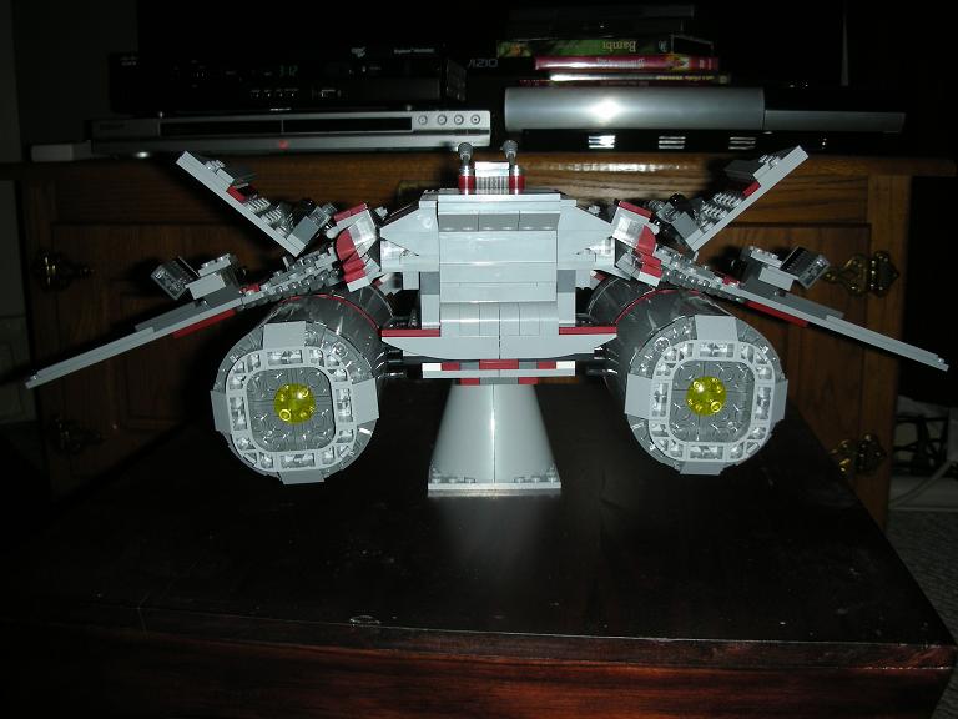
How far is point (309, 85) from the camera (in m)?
1.17
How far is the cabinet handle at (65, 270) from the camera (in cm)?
97.0
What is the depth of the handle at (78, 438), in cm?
101.0
